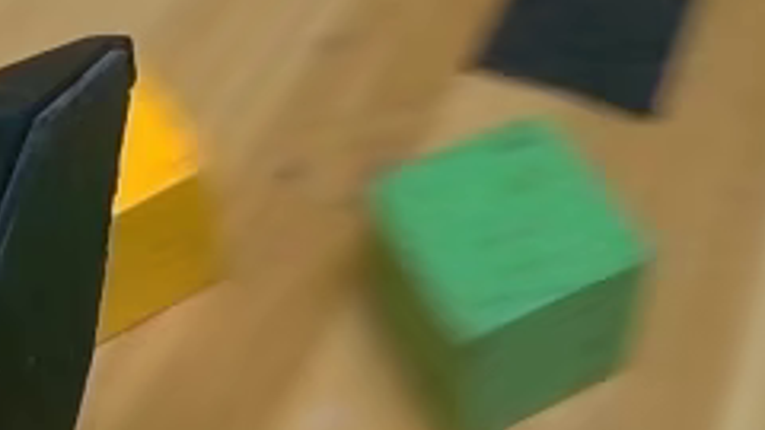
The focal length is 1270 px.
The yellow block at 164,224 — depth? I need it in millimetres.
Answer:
240
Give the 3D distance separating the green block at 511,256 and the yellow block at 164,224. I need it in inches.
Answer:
2.6
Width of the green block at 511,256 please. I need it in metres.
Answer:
0.048
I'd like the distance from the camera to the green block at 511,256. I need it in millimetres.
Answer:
225
